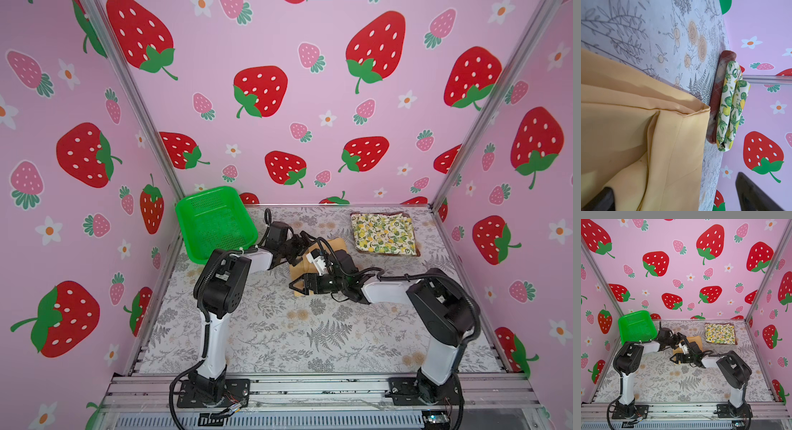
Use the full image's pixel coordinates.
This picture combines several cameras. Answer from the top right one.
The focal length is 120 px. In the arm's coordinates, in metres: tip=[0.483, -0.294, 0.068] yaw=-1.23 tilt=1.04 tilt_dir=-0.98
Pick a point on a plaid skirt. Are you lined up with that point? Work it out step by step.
Plaid skirt: pixel (717, 98)
Where the gripper would land if it went straight down: (648, 163)
Error right in the picture ≈ 0.212 m
Error up in the picture ≈ 0.030 m
Picture right, in the arm's axes = (cos(yaw), sin(yaw)) = (cos(-1.23), sin(-1.23)) = (0.334, -0.942)
Picture up, in the arm's axes = (-sin(yaw), cos(yaw)) = (0.942, 0.334)
Move = error right * picture right + error up * picture up = 0.212 * (0.334, -0.942) + 0.030 * (0.942, 0.334) = (0.099, -0.190) m
New position = tip + move = (0.483, -0.294) + (0.099, -0.190) = (0.582, -0.484) m
Length of the move = sqrt(0.099^2 + (-0.190)^2) = 0.214 m
Lined up (within 0.02 m)? 0.214 >= 0.02, so no
